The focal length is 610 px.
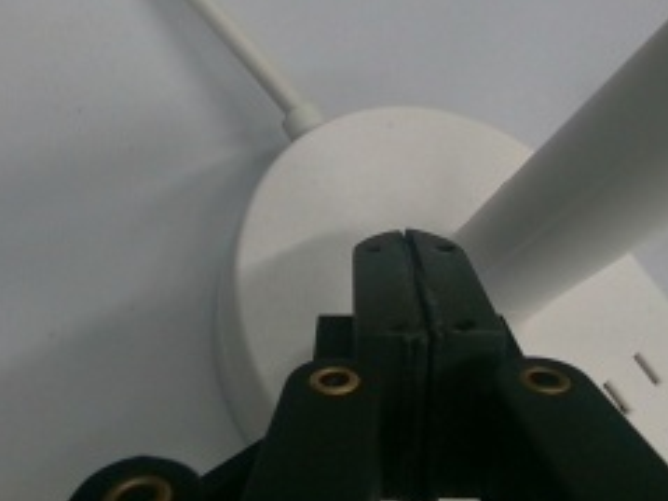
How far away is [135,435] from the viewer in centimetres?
12.5

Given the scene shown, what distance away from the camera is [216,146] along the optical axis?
6.38 inches

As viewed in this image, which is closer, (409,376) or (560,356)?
(409,376)

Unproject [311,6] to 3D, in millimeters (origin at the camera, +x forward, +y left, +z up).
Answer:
(199, 7, 80)

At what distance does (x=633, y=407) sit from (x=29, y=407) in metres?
0.126

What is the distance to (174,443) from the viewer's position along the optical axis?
126 mm

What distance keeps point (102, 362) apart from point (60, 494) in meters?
0.026

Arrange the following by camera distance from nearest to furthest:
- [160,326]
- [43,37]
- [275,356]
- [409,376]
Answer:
[409,376], [275,356], [160,326], [43,37]

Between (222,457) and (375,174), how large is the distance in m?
0.069

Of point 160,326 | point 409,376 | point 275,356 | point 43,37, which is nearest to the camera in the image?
point 409,376

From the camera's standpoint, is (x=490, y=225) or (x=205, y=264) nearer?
(x=490, y=225)

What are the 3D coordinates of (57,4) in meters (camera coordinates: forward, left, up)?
(0.167, 0.076, 0.068)

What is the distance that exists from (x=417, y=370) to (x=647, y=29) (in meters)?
0.250

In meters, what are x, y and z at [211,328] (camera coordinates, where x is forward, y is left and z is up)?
(0.140, 0.028, -0.018)

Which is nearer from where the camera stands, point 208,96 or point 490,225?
point 490,225

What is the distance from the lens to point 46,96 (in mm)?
153

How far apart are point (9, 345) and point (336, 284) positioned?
0.068m

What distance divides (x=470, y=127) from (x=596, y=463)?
0.107 metres

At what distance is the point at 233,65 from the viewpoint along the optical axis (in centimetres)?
17.6

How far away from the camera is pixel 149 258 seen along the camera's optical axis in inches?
5.62

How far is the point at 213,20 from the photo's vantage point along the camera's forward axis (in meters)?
0.170

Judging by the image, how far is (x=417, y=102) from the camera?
0.194 m

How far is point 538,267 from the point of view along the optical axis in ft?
0.282
